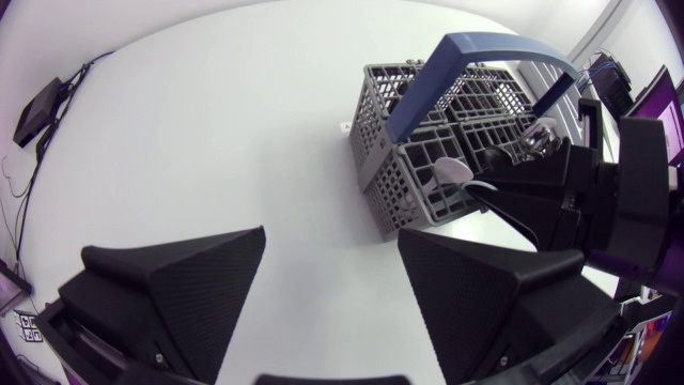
<question>I want the one farther from the camera, point <392, 298> or the basket at <429, 150>.
A. the basket at <429, 150> B. point <392, 298></question>
<answer>B</answer>
<question>Estimate the camera's range to point <421, 86>.
A. 2.8 inches B. 9.0 inches C. 1.6 inches D. 5.1 inches</question>
<answer>D</answer>
<question>depth of point <298, 81>
A. 8.9 inches B. 4.0 inches C. 6.0 inches D. 13.3 inches</question>
<answer>D</answer>
<question>How far is point <314, 132> from me, looking through this camera?
A. 12.1 inches B. 21.0 inches</question>
<answer>A</answer>
<question>camera to point <157, 39> distance pls
A. 29.1 inches B. 58.5 inches C. 14.5 inches D. 117.5 inches</question>
<answer>C</answer>
<question>How far is point <491, 137> from me, looking through this camera?
A. 5.2 inches B. 7.7 inches</question>
<answer>B</answer>
<question>Estimate depth: point <447, 21>.
A. 18.9 inches B. 10.8 inches</question>
<answer>A</answer>
<question>Point <447, 21> to the basket at <429, 150>, how far?
A. 12.0 inches B. 21.0 inches C. 36.8 inches</question>
<answer>B</answer>
